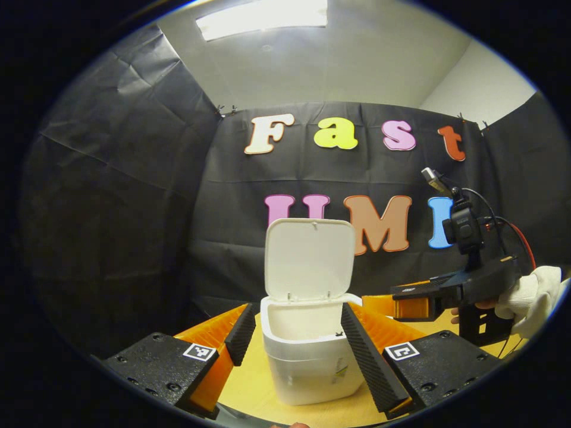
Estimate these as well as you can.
Of the surface at <422, 141> and the lid at pixel <310, 259>, which is a longer way from the camera?
the surface at <422, 141>
Of the surface at <323, 135> and the surface at <410, 103>, which is a longer way from the camera?
the surface at <410, 103>
Of the surface at <169, 329> and the surface at <249, 144>, which is a longer way from the camera?
the surface at <249, 144>
How far back from the lens is the surface at <372, 142>?
799 millimeters
Give me the range from the camera to the surface at <381, 277>.
726 millimeters
